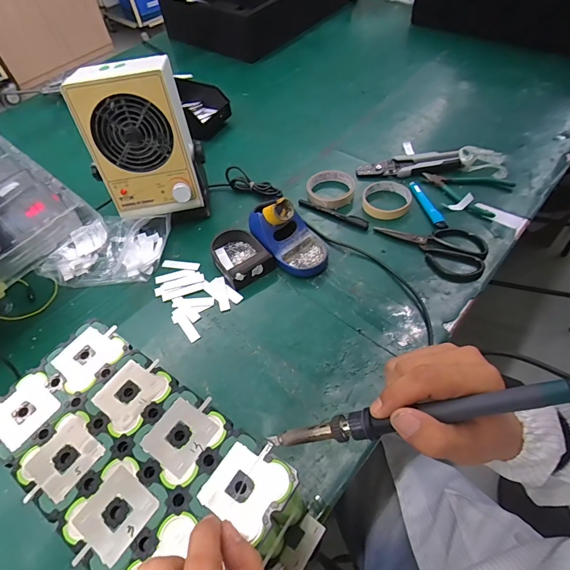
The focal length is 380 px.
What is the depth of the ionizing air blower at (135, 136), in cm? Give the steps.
Edges: (110, 62), (165, 214)
Real span ≈ 26.4 cm
Span in the image = √((165 − 110)² + (214 − 62)²) = 162 px
Depth = focal length × real span / span in the image = 380 × 26.4 / 162 = 61.9 cm
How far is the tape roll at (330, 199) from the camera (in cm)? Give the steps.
Edges: (306, 188), (354, 188)
Real span ≈ 9.1 cm
Span in the image = 354 − 306 = 48 px
Depth = focal length × real span / span in the image = 380 × 9.1 / 48 = 72.0 cm
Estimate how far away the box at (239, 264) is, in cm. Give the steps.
Edges: (225, 231), (257, 280)
Real span ≈ 9.5 cm
Span in the image = √((257 − 225)² + (280 − 231)²) = 59 px
Depth = focal length × real span / span in the image = 380 × 9.5 / 59 = 61.2 cm
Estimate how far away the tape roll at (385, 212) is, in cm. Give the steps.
Edges: (361, 200), (412, 200)
Real span ≈ 9.0 cm
Span in the image = 412 − 361 = 51 px
Depth = focal length × real span / span in the image = 380 × 9.0 / 51 = 67.1 cm
